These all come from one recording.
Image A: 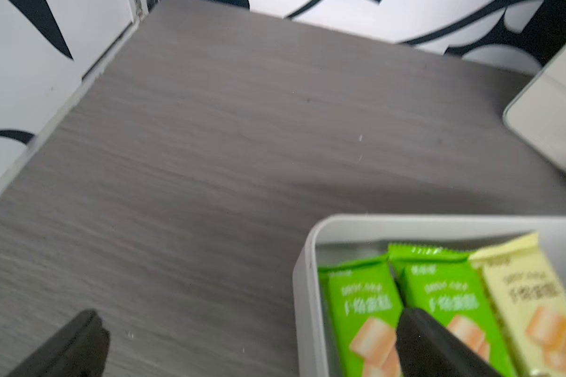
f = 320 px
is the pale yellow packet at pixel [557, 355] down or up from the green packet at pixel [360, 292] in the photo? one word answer Down.
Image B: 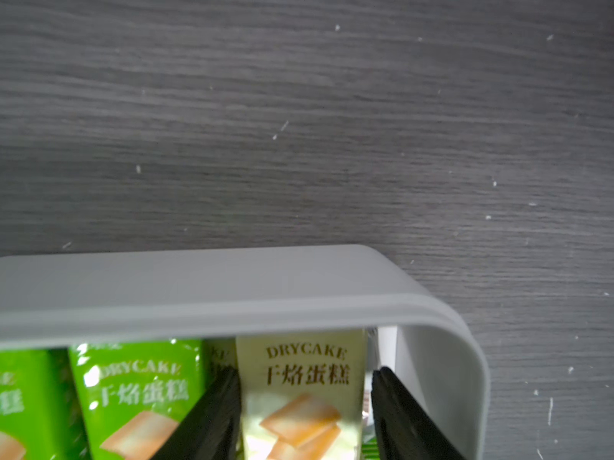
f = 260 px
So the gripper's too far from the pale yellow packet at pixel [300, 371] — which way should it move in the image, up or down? Up.
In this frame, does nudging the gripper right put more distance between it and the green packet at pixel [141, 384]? Yep.
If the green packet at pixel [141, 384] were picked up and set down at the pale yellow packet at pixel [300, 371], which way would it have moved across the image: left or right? Right.
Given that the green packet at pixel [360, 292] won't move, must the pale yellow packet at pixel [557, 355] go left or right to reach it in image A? Left.
